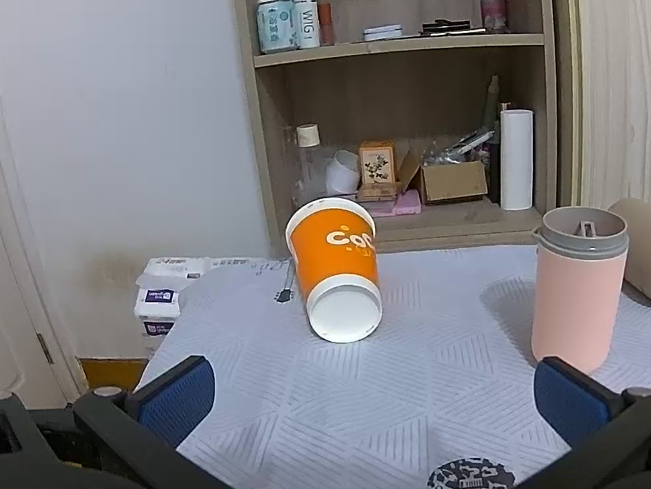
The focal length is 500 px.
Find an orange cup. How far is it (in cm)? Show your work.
Position in the image: (335, 266)
Edge pixels: (294, 274), (376, 266)
Apparent size = √((376 - 294)² + (274 - 266)²) = 82 px
Actual size ≈ 7.1 cm
Distance from the camera = focal length × actual size / apparent size = 500 × 7.1 / 82 = 43.3 cm
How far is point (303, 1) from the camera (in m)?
0.734
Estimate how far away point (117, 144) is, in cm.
114.1
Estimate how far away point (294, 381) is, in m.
0.362
